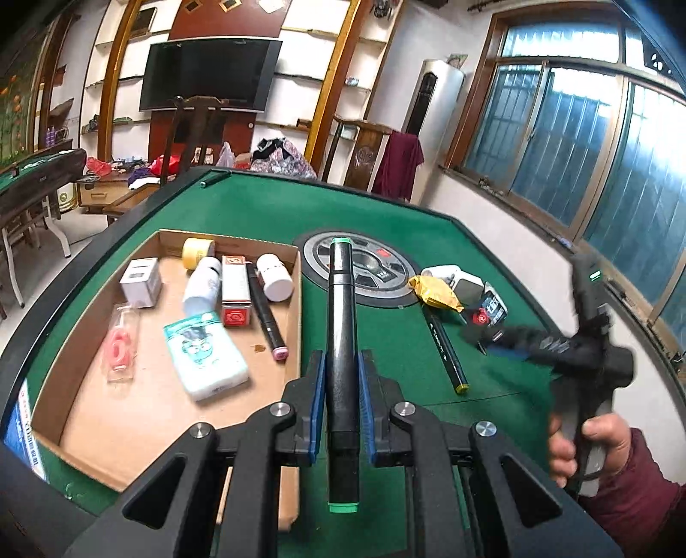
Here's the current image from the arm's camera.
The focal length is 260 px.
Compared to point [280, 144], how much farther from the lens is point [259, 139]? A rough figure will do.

29 cm

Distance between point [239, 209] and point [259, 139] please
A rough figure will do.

195 cm

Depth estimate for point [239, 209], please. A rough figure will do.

48 cm

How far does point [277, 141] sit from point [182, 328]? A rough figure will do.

189 cm

